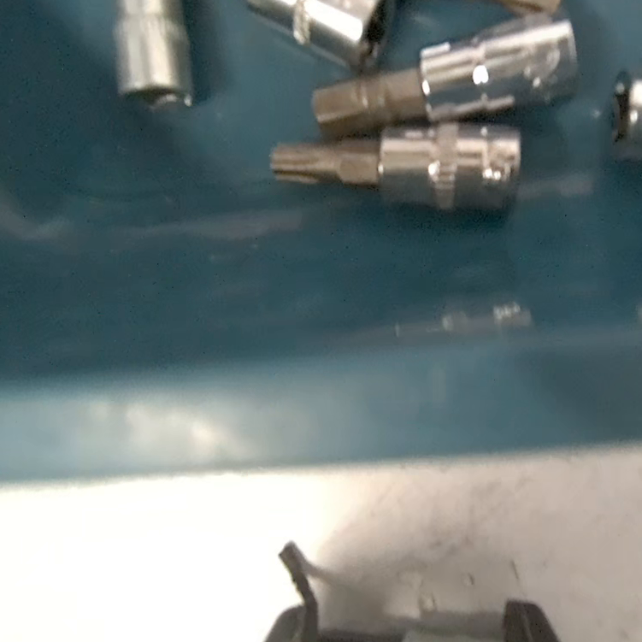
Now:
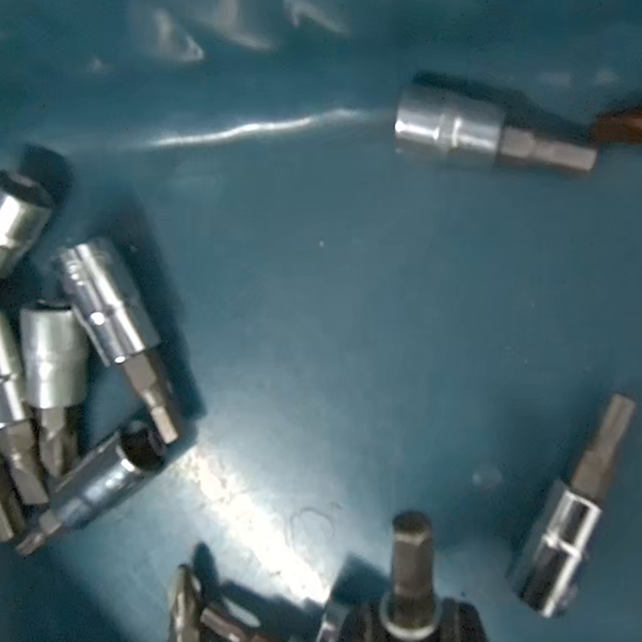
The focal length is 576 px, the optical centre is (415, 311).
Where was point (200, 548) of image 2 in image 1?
out of view
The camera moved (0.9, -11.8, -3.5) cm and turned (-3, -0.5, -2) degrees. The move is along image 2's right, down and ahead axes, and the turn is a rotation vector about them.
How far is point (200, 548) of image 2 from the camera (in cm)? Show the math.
Match in image 1: out of view, so can't triangulate
Depth ≈ 12.1 cm
